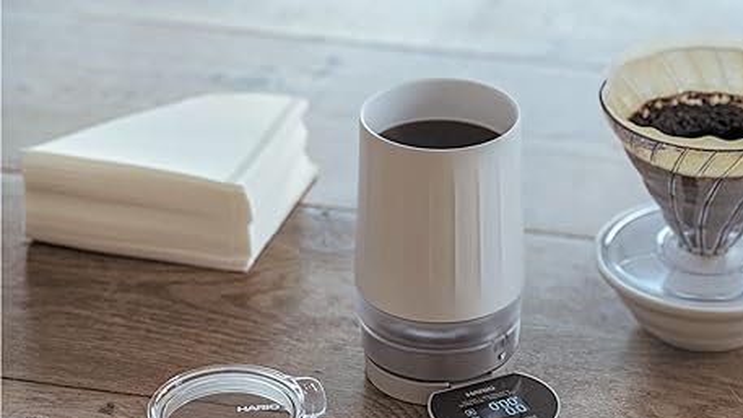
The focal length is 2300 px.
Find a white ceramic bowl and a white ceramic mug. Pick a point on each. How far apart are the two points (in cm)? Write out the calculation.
White ceramic bowl: pixel (706, 314), depth ≈ 111.3 cm
White ceramic mug: pixel (439, 233), depth ≈ 106.1 cm
Difference in the image plane ≈ 13.4 cm
Depth difference = 111.3 - 106.1 = 5.2 cm
Distance = sqrt(difference in the image plane^2 + depth difference^2) = sqrt(13.4^2 + 5.2^2) = 14.4 cm
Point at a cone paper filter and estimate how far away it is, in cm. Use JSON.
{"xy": [727, 75], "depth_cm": 117.7}
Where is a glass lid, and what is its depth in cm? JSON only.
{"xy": [233, 413], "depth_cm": 110.1}
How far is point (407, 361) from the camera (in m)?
1.102
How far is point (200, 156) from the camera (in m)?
1.226
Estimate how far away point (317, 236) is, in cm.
124.4
